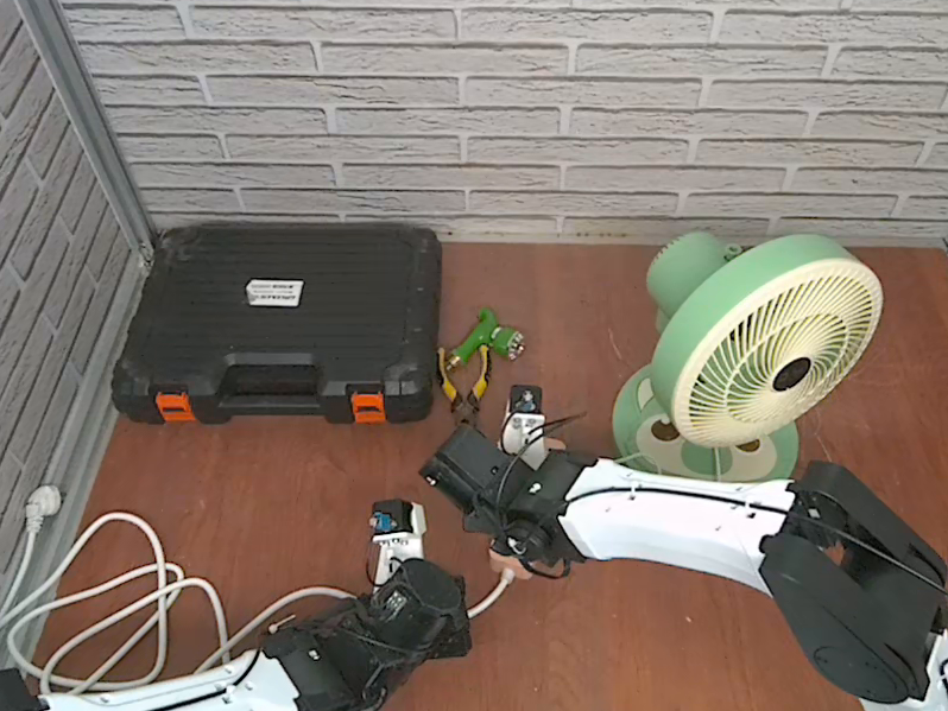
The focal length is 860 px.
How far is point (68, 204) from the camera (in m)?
1.067
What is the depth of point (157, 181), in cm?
118.8
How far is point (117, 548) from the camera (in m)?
0.934
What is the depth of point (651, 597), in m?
0.909
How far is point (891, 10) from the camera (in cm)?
99.5
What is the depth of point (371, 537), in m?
0.761
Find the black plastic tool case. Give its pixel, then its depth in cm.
(241, 321), 106.2 cm
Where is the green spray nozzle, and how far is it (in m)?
(487, 330), 1.094 m
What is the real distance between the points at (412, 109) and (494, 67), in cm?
12.6
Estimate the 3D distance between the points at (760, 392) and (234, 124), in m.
0.746
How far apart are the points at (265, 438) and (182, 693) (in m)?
0.498
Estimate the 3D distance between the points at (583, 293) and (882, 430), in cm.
41.1
